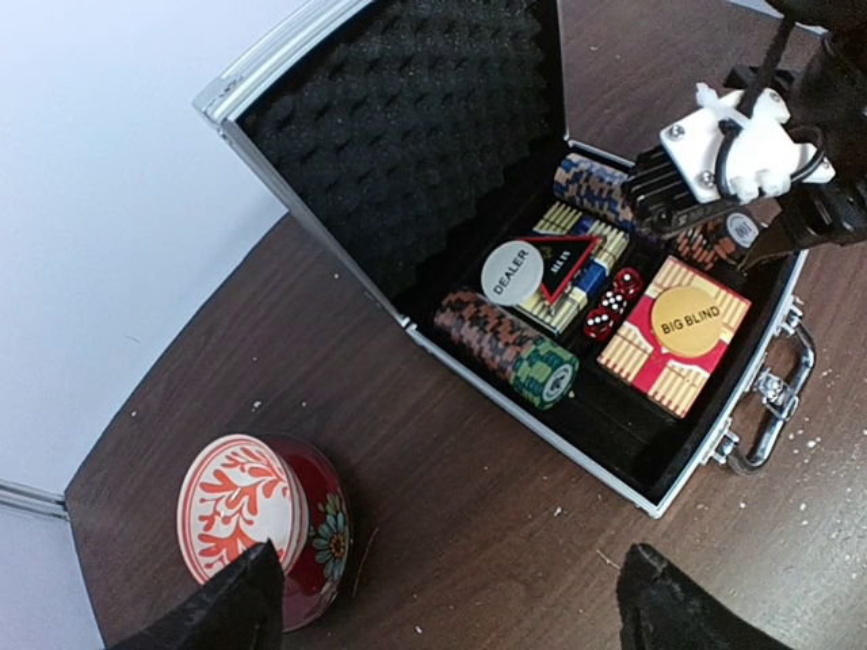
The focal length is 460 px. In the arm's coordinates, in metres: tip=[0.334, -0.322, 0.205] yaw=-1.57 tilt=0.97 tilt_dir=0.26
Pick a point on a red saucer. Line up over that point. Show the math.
Red saucer: pixel (258, 522)
Where the gripper would land: (556, 565)
Error right in the image ≈ -0.216 m
Error up in the image ≈ 0.024 m
Image right, in the arm's axes = (cos(yaw), sin(yaw)) = (cos(-1.57), sin(-1.57)) = (0.001, -1.000)
Image up, in the arm's axes = (-sin(yaw), cos(yaw)) = (1.000, 0.001)
Move = error right × image right + error up × image up = -0.216 × (0.001, -1.000) + 0.024 × (1.000, 0.001) = (0.024, 0.216) m
Target = tip + move = (0.334, -0.322) + (0.024, 0.216) = (0.358, -0.106) m
Distance to move = √(0.024² + 0.216²) = 0.217 m
Lined up already (within 0.02 m)? 0.217 ≥ 0.02, so no
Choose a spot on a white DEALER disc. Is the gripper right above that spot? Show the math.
White DEALER disc: pixel (512, 271)
Where the gripper would land: (556, 565)
Error right in the image ≈ -0.009 m
Error up in the image ≈ 0.187 m
Image right, in the arm's axes = (cos(yaw), sin(yaw)) = (cos(-1.57), sin(-1.57)) = (0.001, -1.000)
Image up, in the arm's axes = (-sin(yaw), cos(yaw)) = (1.000, 0.001)
Move = error right × image right + error up × image up = -0.009 × (0.001, -1.000) + 0.187 × (1.000, 0.001) = (0.187, 0.009) m
Target = tip + move = (0.334, -0.322) + (0.187, 0.009) = (0.521, -0.313) m
Distance to move = √(0.187² + 0.009²) = 0.187 m
Lined up (within 0.02 m)? 0.187 ≥ 0.02, so no
